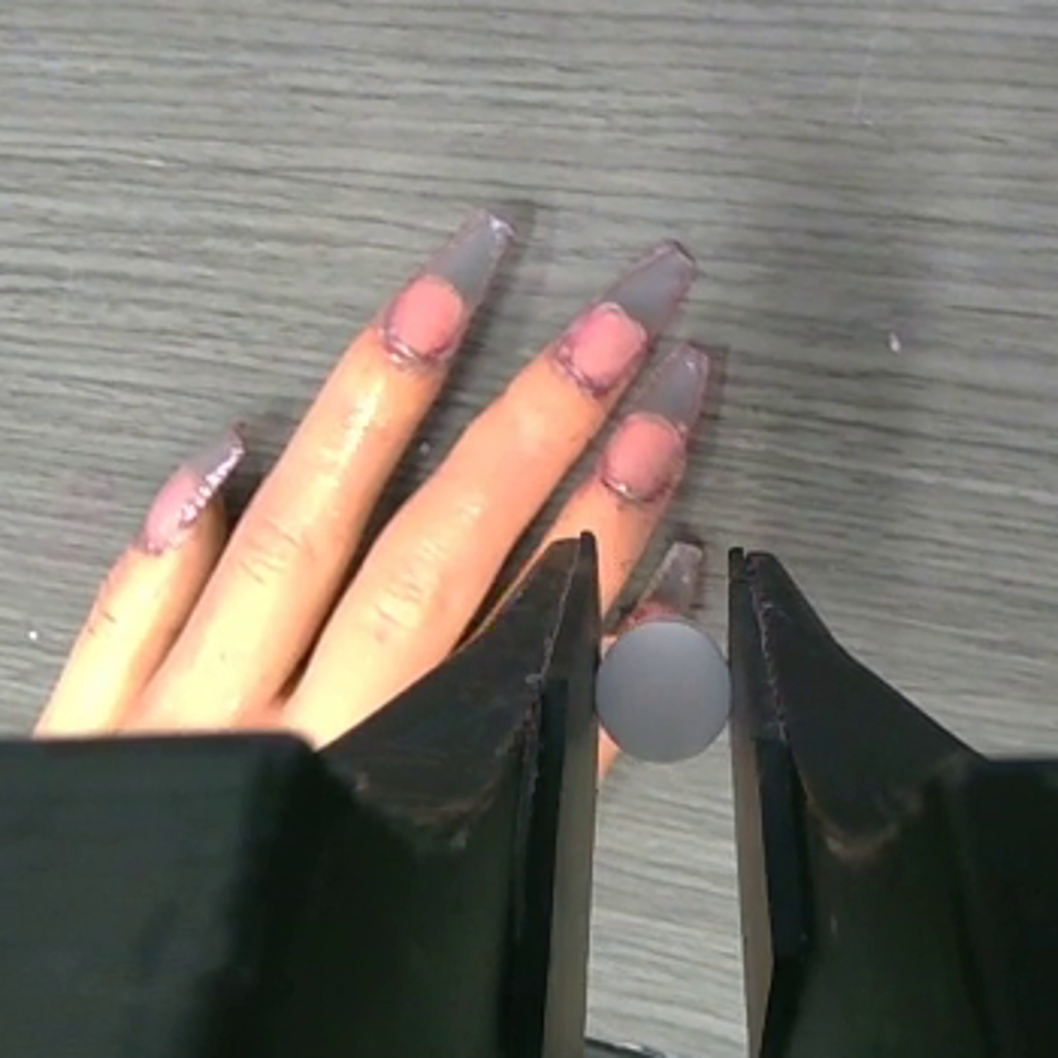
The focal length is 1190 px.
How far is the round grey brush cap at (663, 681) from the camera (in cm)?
12.0
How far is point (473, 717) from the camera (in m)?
0.089
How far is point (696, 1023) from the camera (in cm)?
20.6
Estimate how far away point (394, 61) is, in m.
0.172
